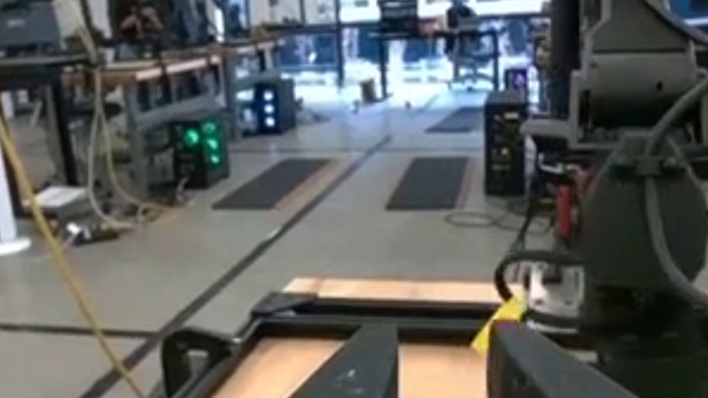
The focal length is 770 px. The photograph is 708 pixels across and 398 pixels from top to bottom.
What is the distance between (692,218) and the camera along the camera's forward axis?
1.249 ft

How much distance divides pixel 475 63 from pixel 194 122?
2.195 meters

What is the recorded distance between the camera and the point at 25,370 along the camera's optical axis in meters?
2.621

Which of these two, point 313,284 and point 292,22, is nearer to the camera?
point 313,284

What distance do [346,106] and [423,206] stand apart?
210.0 cm

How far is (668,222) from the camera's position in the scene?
0.381 metres

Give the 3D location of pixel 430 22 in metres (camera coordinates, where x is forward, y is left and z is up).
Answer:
(5.733, -0.564, 1.294)

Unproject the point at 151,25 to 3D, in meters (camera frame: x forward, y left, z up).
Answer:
(5.116, 1.322, 1.133)

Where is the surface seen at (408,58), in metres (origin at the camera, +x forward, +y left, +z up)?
(5.923, -0.420, 1.065)

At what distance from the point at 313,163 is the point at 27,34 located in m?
1.950

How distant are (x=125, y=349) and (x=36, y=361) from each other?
308 mm

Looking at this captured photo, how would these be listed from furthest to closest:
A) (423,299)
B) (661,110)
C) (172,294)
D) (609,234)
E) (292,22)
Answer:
(292,22), (172,294), (423,299), (661,110), (609,234)

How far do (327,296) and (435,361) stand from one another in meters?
0.181

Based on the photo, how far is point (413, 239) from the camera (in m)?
3.660

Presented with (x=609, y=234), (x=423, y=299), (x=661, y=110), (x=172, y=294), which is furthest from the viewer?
(x=172, y=294)

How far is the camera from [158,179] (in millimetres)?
4758

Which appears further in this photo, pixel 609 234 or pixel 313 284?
pixel 313 284

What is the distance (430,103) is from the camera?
5.964 metres

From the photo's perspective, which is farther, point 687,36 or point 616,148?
point 687,36

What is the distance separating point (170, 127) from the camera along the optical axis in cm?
477.4

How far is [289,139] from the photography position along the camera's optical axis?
593.1 centimetres

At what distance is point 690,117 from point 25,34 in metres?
4.130

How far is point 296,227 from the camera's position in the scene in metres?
3.930
